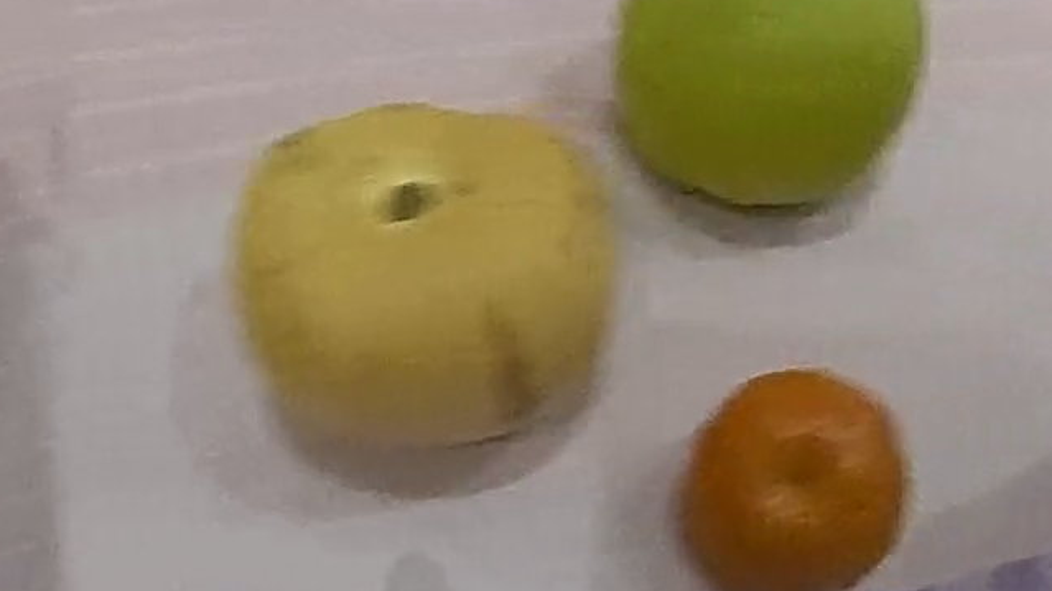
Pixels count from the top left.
(1) Imagine wiping the image blank with a sideways stroke beginning at the right border. Does the green pear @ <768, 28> vanish ahead of the centre point?
Solution: yes
(2) From the camera's view, which side of the green pear should I push, right or left, to slide it toward the round yellow-brown fruit @ <420, 259>?
Solution: right
